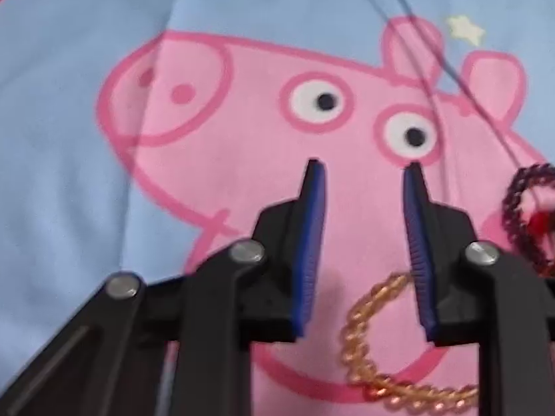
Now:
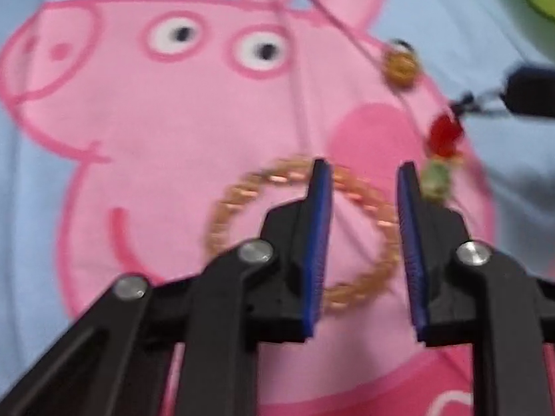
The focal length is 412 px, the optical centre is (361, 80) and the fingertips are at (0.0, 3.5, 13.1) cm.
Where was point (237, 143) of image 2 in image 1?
[382, 236]
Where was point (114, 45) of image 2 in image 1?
[247, 99]
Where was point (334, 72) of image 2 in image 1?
[481, 169]
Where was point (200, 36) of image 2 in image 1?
[344, 107]
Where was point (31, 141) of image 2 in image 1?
[143, 193]
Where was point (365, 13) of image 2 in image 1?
[510, 105]
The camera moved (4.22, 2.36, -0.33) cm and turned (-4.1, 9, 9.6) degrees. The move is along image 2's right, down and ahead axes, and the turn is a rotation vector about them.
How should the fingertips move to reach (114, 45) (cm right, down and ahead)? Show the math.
Same point in image 1: (247, 99)
Lens distortion: too large to triangulate
Estimated depth ≈ 17.3 cm
Right of the camera ≈ -12.0 cm
Down from the camera ≈ -1.7 cm
From the fingertips = (right, down, depth) - fingertips = (-12.0, -1.7, 17.3) - (0.0, 3.5, 13.1) = (-12.0, -5.2, 4.2) cm
Is that point where the fingertips would close? no
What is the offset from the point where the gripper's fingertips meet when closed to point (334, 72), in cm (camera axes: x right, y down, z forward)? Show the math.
Same point in image 1: (481, 169)
Lens distortion: small
With the camera's turn undone = (481, 169) rotated by (4.1, -9, -9.6) degrees = (423, 121)
Shift in x = 423 - 334 = 89 px
Pixels from centre = 423 - 361 = 62 px
Depth = (focal length * move right - pixels from centre * move ahead) / shift = (412 * 4.22 - 62 * (-0.33)) / 89 = (1738.64 - (-20.46)) / 89 = 1759.1 / 89 = 19.8 cm
Right of the camera = (x - centre x) * depth / focal length = (334 - 361) * 19.8 / 412 = -1.3 cm
Down from the camera = (y - centre y) * depth / focal length = (72 - 80) * 19.8 / 412 = -0.4 cm
From the fingertips = (right, down, depth) - fingertips = (-1.3, -0.4, 19.8) - (0.0, 3.5, 13.1) = (-1.3, -3.9, 6.7) cm
Is that point where the fingertips would close? no
